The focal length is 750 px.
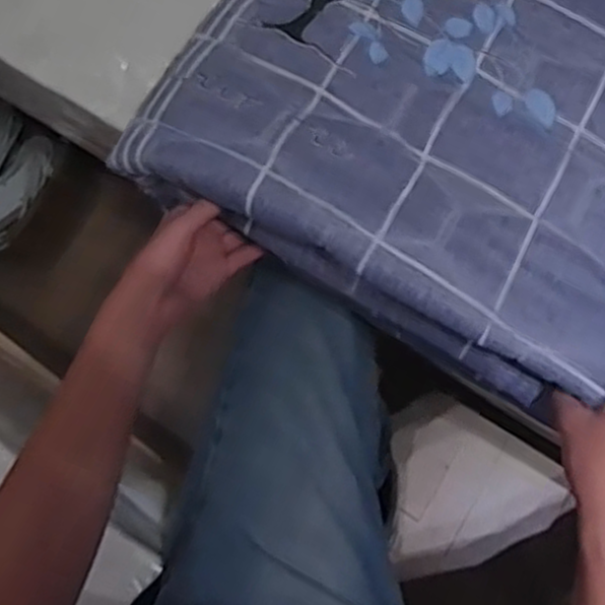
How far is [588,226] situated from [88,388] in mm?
369

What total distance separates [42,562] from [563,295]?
367 millimetres

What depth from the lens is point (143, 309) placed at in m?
0.562

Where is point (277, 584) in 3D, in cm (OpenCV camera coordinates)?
(-1.3, 18.3, 56.4)

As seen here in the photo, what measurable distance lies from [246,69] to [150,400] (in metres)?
0.621

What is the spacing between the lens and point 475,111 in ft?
1.821

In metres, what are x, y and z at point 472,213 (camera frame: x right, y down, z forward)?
(0.126, -0.067, 0.542)

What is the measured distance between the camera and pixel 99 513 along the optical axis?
52.3 centimetres

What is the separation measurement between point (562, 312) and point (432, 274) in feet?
0.311

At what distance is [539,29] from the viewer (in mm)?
558

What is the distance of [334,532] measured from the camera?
0.593m

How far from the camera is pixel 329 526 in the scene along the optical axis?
0.593 meters

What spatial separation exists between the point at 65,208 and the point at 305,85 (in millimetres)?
735

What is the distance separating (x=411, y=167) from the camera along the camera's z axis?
1.810 ft

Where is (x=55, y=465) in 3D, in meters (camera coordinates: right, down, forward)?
(-0.148, 0.093, 0.510)

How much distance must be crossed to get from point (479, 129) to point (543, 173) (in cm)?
5.9

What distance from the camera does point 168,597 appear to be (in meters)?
0.596

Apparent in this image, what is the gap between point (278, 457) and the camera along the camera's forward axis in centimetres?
60.2
